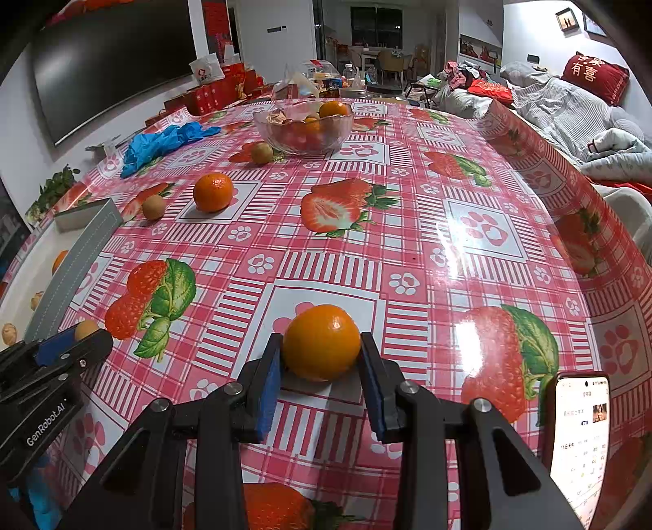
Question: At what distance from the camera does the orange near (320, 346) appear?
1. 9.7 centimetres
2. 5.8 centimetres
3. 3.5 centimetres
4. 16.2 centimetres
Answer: 1. 9.7 centimetres

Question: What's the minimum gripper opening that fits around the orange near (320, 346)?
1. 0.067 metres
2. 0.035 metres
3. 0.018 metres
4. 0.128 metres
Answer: 2. 0.035 metres

